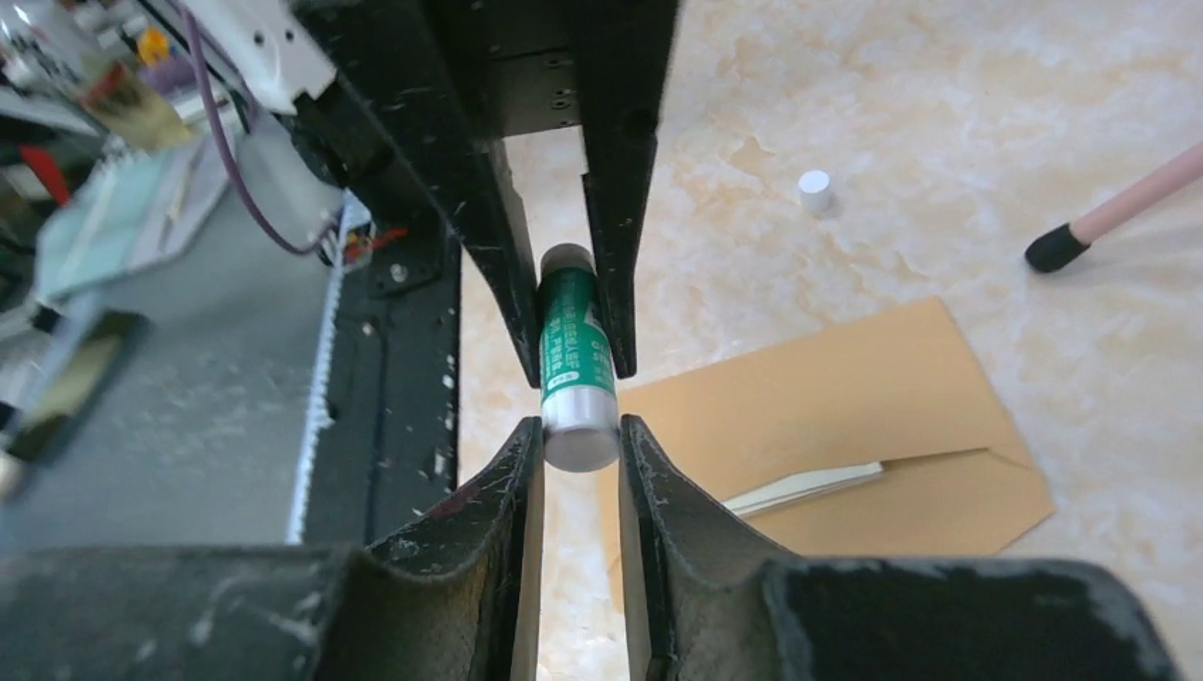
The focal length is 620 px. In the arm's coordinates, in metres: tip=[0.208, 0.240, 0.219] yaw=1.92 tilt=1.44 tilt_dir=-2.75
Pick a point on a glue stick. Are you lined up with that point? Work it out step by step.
Glue stick: pixel (573, 344)
Going straight down, the gripper lands at: (585, 429)
Offset right in the image ≈ -0.002 m
Offset up in the image ≈ 0.023 m
Image right, in the arm's axes = (cos(yaw), sin(yaw)) = (cos(1.92), sin(1.92)) = (-0.342, 0.940)
Image up, in the arm's axes = (-sin(yaw), cos(yaw)) = (-0.940, -0.342)
Move = offset right · image right + offset up · image up = -0.002 · (-0.342, 0.940) + 0.023 · (-0.940, -0.342) = (-0.021, -0.010) m
Target = tip + move = (0.208, 0.240) + (-0.021, -0.010) = (0.187, 0.230) m
Distance to move = √((-0.021)² + (-0.010)²) = 0.023 m
Lined up (within 0.02 m)? 0.023 ≥ 0.02, so no
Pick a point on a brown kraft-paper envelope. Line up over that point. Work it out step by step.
Brown kraft-paper envelope: pixel (866, 393)
Going straight down, the gripper lands at: (585, 429)
Offset right in the image ≈ 0.087 m
Offset up in the image ≈ 0.096 m
Image right, in the arm's axes = (cos(yaw), sin(yaw)) = (cos(1.92), sin(1.92)) = (-0.342, 0.940)
Image up, in the arm's axes = (-sin(yaw), cos(yaw)) = (-0.940, -0.342)
Move = offset right · image right + offset up · image up = 0.087 · (-0.342, 0.940) + 0.096 · (-0.940, -0.342) = (-0.120, 0.049) m
Target = tip + move = (0.208, 0.240) + (-0.120, 0.049) = (0.088, 0.289) m
Distance to move = √((-0.120)² + 0.049²) = 0.130 m
Lined up before the move (within 0.02 m)? 0.130 ≥ 0.02, so no
